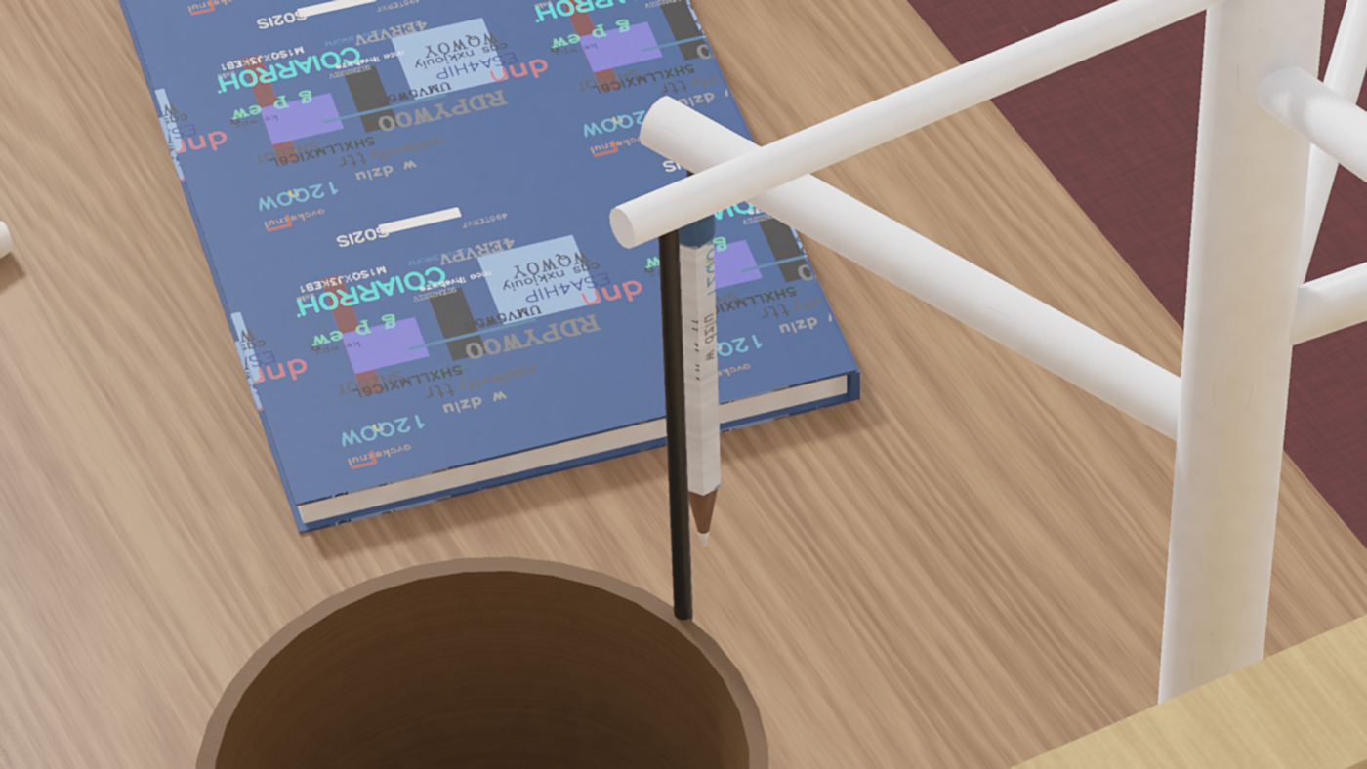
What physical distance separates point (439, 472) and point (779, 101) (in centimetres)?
14.5

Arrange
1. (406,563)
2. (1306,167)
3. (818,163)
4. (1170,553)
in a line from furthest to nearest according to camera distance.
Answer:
(406,563) > (1170,553) > (1306,167) > (818,163)

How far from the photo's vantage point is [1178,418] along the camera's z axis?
83.7 centimetres

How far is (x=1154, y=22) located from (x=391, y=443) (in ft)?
1.155

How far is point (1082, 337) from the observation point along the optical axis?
84.6cm

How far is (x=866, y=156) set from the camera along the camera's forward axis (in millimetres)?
1135

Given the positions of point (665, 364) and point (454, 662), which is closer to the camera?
point (665, 364)

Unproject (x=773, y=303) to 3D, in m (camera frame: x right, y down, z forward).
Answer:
(0.020, -0.018, 1.089)

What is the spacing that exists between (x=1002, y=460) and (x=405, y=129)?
0.549 ft

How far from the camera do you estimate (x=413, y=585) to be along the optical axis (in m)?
0.777

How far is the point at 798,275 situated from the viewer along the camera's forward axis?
109.4 centimetres

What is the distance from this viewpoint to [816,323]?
1.084 metres

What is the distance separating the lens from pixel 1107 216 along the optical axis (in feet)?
8.064

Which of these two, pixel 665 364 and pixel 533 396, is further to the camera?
pixel 533 396

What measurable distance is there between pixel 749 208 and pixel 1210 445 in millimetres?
297

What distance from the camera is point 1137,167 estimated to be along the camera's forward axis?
97.72 inches

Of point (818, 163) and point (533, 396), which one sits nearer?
point (818, 163)

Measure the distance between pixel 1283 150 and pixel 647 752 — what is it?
14.1 cm

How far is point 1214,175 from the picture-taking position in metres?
0.784

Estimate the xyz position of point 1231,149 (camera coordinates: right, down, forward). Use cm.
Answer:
(8.8, -3.8, 77.7)

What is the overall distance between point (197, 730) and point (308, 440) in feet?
0.252

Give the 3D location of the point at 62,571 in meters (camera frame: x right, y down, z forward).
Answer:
(-0.134, 0.041, 1.052)

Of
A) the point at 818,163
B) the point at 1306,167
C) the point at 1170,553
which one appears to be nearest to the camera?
the point at 818,163
